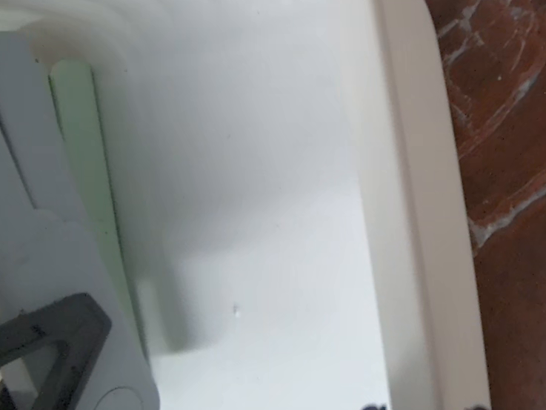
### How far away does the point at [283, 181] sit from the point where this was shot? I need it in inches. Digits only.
7.2

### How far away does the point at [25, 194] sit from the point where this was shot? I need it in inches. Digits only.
7.7

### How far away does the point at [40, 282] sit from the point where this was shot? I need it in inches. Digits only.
7.6

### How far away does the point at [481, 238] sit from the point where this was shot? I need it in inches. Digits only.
5.6

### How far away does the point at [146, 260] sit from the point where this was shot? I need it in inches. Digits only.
9.2

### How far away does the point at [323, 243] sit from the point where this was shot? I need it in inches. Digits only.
6.9

